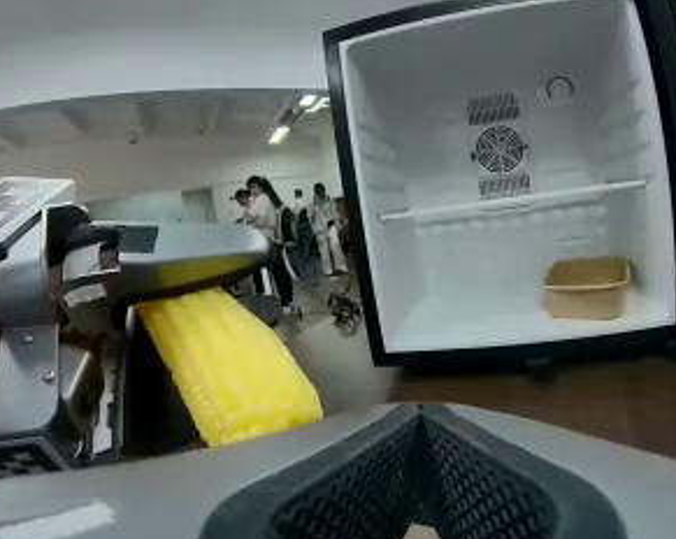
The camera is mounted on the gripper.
- What is the depth value of pixel column 261, row 386? No need to be exact. Reply in plain English.
- Maybe 138 millimetres.
- What is the depth value of pixel column 451, row 49? No need to be exact. Reply in plain English.
- That's 431 millimetres.
- Tell me the distance from the viewpoint to pixel column 182, row 73. No need to be exact. Reply in plain English.
- Its depth is about 2358 millimetres.
- What's the distance to pixel column 312, row 147 from the camera position? No need to be exact. Reply in plain English.
- It's 4864 millimetres away.
